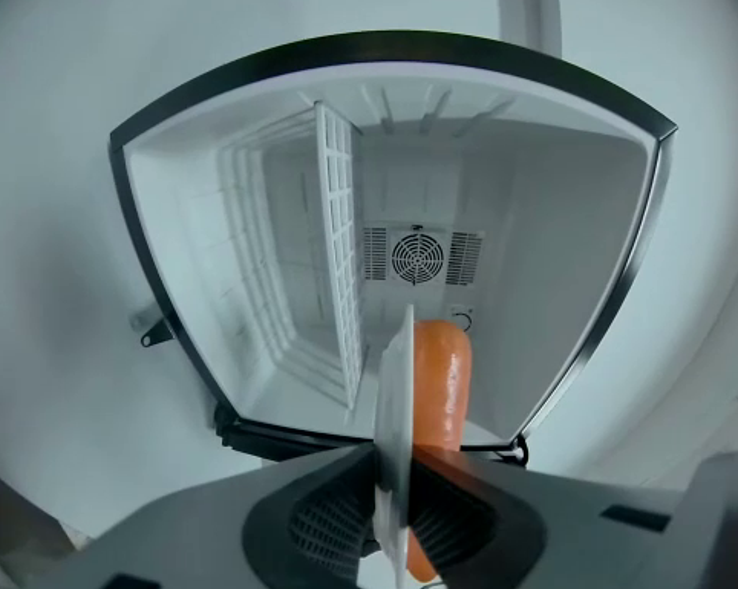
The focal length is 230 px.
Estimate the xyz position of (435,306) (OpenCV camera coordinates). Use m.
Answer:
(0.115, 0.020, 0.387)

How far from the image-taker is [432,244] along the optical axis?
341 mm

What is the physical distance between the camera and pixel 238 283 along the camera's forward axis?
30.3cm

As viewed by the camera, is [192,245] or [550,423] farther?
[550,423]

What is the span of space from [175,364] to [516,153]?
516 mm

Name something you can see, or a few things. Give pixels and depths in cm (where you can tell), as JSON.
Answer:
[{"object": "plate", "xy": [394, 383]}, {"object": "fridge", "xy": [538, 228], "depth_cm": 24.4}, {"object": "carrot", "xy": [443, 383], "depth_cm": 10.7}]

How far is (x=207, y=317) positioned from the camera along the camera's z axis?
25.5 centimetres

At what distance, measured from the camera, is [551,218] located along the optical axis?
8.58 inches

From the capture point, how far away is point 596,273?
0.156m

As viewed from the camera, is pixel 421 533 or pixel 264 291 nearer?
pixel 421 533

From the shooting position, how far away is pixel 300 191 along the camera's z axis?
32.9 cm

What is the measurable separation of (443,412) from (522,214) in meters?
0.296

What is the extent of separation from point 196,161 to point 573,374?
1.525 feet

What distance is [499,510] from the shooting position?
4.0 centimetres

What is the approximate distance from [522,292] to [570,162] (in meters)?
0.166

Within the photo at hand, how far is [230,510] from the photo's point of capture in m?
0.041

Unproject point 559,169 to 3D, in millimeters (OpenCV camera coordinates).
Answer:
(204, -147, 197)

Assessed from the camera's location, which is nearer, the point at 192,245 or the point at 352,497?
the point at 352,497
